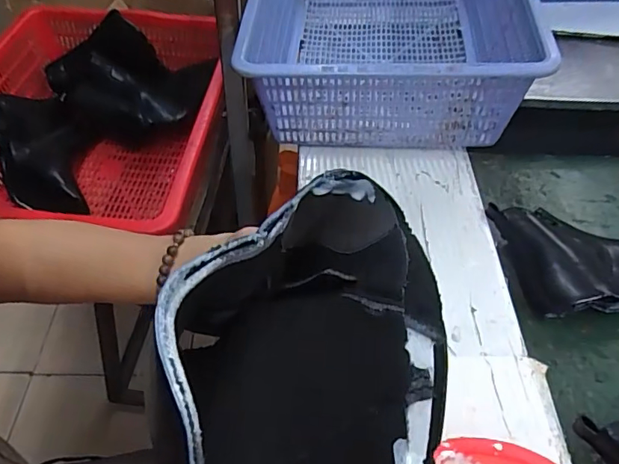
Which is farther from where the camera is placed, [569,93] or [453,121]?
[569,93]

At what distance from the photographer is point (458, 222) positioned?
61.0 centimetres

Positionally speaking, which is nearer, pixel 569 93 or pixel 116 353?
pixel 569 93

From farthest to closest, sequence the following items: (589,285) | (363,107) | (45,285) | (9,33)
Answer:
(9,33) → (363,107) → (589,285) → (45,285)

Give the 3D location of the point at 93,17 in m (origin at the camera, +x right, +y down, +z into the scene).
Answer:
(-0.356, -0.354, 0.825)

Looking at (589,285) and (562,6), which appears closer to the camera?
(589,285)

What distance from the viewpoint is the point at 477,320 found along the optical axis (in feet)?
1.705

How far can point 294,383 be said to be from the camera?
0.677ft

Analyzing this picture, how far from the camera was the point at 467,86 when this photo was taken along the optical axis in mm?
577

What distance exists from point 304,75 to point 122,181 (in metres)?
0.384

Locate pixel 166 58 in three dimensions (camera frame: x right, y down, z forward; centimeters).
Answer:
(-25.4, -30.7, 88.5)

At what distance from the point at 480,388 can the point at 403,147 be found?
0.351 meters

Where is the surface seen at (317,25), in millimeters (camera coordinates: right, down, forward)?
(14, -379, 923)

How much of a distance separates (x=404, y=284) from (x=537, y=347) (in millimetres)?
406

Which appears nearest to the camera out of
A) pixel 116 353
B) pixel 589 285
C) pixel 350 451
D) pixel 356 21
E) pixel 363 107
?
pixel 350 451

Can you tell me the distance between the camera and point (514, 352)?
19.51 inches

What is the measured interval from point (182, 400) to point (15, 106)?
0.790m

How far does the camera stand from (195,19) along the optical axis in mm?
815

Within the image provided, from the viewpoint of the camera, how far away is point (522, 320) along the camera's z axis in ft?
1.860

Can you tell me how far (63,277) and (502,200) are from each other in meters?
0.566

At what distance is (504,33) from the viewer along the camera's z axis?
69.7cm

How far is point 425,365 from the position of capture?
0.620 ft

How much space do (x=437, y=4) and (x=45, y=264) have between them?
0.809m
